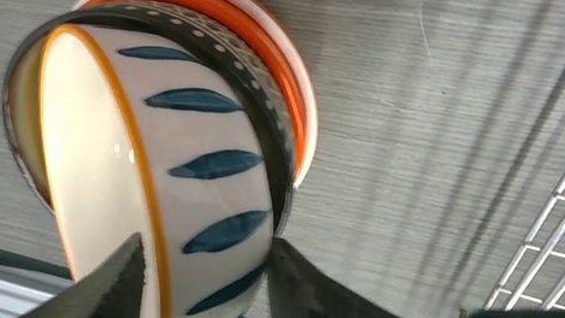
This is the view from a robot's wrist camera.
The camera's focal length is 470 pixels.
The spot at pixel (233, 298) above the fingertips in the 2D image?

no

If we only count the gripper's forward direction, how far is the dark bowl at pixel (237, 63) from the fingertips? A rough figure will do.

about 4 centimeters

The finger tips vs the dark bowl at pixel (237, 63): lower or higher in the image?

lower

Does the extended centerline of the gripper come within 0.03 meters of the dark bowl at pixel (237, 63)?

no

